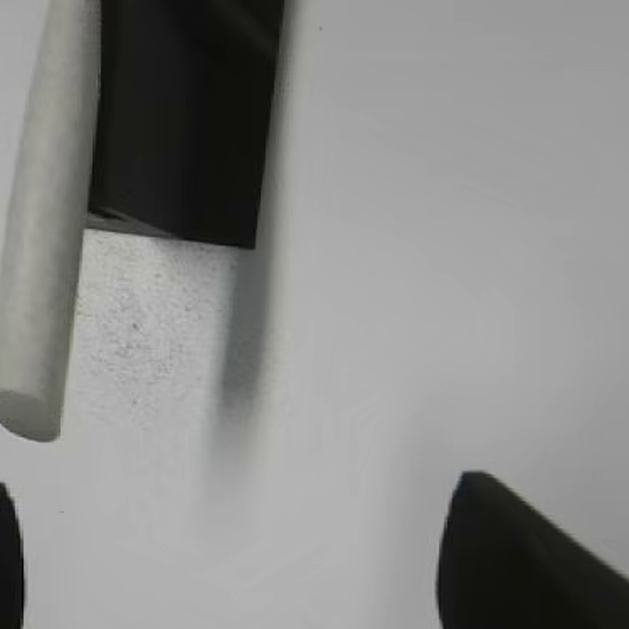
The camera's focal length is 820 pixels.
Please give the horizontal and the vertical move that line up the jaws with the handle.
=> 48 mm to the left; 22 mm up
I need the approach-axis distance from the fingertips to the handle.
=> approximately 109 mm
